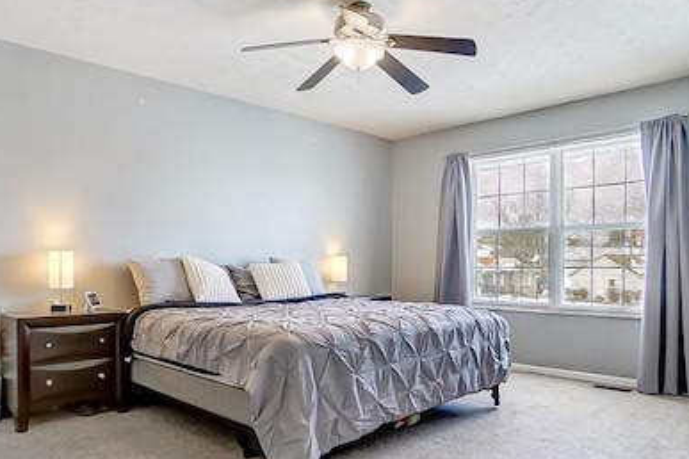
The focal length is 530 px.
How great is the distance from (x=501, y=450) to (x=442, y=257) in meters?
3.08

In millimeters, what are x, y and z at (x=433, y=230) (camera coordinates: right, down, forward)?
(1034, 20, 6192)

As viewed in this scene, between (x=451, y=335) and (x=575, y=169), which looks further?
(x=575, y=169)

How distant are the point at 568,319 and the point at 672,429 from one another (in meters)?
1.70

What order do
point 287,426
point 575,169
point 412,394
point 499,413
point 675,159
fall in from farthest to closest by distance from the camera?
point 575,169 → point 675,159 → point 499,413 → point 412,394 → point 287,426

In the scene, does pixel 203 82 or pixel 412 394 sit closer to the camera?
pixel 412 394

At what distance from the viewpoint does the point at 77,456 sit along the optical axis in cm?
280

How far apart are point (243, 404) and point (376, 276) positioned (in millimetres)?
3854

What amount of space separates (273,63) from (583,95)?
287cm

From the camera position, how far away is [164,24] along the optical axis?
3444 mm

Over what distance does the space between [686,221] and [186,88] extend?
14.2 feet

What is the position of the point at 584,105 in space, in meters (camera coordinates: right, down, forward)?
(2.26, -1.16, 5.07)

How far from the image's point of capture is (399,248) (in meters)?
6.52

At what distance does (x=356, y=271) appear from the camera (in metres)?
6.17

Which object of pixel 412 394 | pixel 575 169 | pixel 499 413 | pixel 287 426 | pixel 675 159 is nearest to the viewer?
pixel 287 426

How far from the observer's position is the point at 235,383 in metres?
2.65

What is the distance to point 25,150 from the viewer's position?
3768 millimetres

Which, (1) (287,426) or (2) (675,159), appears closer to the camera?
(1) (287,426)

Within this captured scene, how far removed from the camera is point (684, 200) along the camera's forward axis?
433cm

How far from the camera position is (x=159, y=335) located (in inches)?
134

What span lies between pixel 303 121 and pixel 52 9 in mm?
2765

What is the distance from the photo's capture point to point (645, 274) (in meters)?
4.49

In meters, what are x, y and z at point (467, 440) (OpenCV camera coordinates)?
(0.73, 1.27, 3.13)
